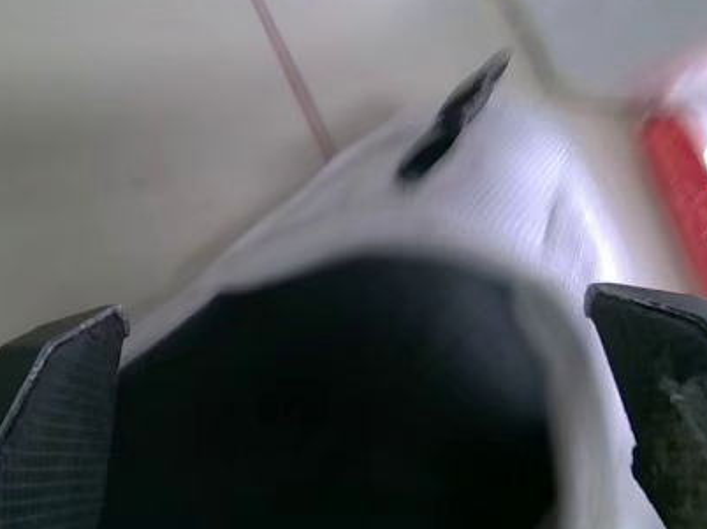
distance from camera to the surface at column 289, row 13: 10 inches.
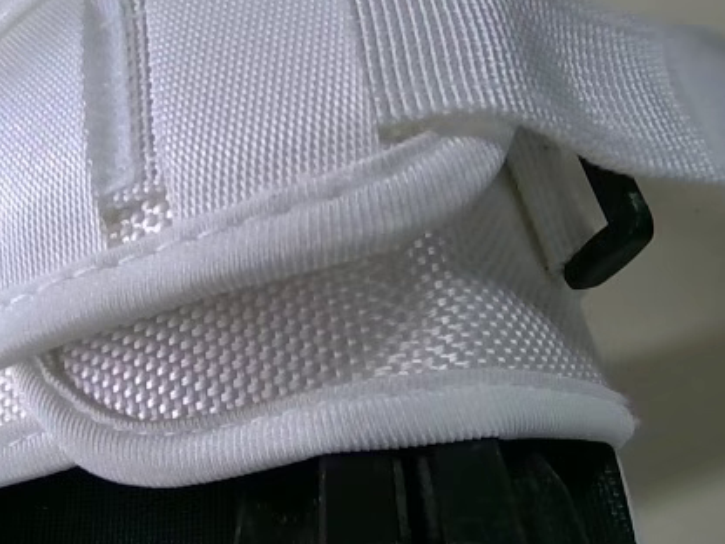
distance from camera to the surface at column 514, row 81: 3 inches.
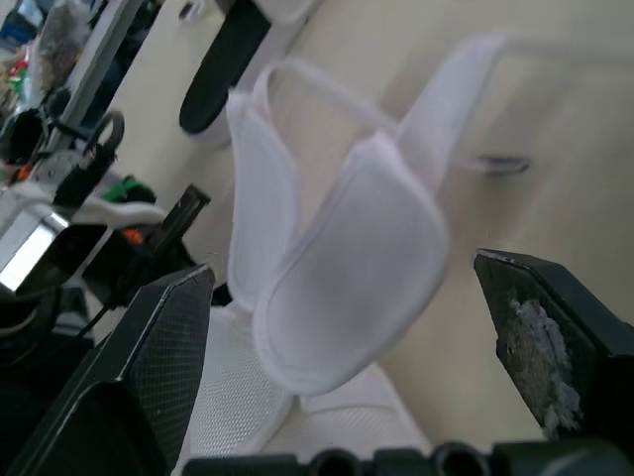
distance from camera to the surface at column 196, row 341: 3 inches.
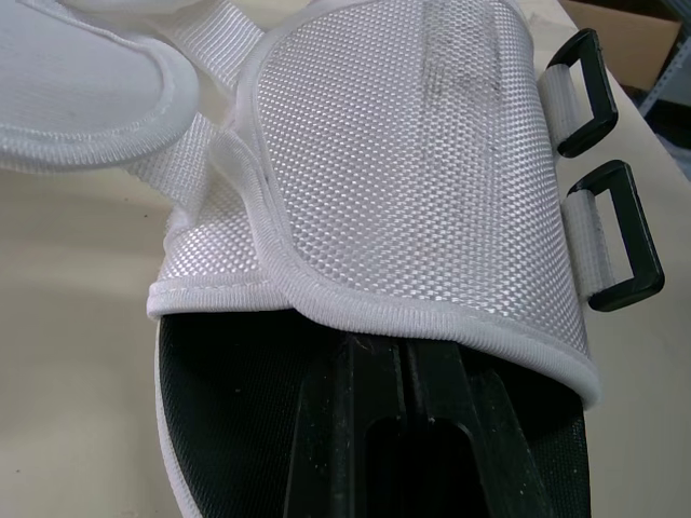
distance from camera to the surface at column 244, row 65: 5 inches.
